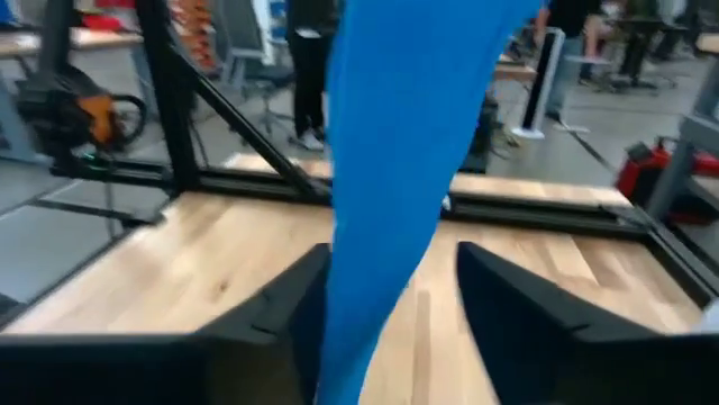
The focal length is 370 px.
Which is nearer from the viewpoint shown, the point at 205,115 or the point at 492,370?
the point at 492,370

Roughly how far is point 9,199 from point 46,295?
2.442 meters

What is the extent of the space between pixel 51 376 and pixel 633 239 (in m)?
0.647

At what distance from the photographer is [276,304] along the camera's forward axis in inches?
2.62

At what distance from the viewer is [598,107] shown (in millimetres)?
4328

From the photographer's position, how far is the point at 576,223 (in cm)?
53.5

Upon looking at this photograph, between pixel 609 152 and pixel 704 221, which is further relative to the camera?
pixel 609 152

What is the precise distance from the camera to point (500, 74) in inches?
72.12

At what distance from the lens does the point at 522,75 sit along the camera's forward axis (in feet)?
6.002

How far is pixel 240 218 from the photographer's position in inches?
21.94

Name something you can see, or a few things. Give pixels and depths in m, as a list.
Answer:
- bandage (392, 169): 0.078 m

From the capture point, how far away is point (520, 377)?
2.79 inches

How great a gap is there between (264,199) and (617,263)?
0.524 meters

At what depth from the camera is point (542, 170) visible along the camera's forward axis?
8.909 feet

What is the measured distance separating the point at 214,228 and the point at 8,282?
5.442 feet

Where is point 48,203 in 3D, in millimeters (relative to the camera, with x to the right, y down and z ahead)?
(-1815, 21, 2099)

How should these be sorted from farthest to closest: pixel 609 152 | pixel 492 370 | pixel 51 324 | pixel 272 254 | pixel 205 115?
pixel 205 115 → pixel 609 152 → pixel 272 254 → pixel 51 324 → pixel 492 370

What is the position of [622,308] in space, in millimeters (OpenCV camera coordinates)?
(298, 123, 403)
